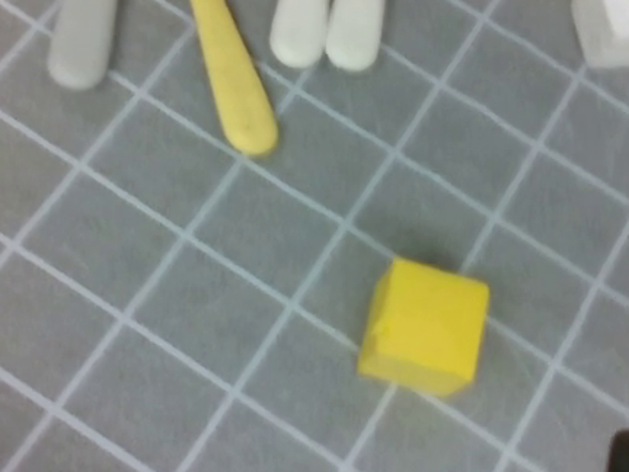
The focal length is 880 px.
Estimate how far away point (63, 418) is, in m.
0.31
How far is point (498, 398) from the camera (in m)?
0.34
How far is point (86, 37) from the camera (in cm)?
34.9
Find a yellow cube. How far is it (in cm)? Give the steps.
Location: (427, 325)
Opposite edges: (369, 314), (481, 342)
Apparent span = √((481 - 369)² + (342 - 314)²) = 115 px
True span ≈ 4.1 cm
Distance from the camera = focal length × true span / apparent span = 880 × 4.1 / 115 = 31.4 cm
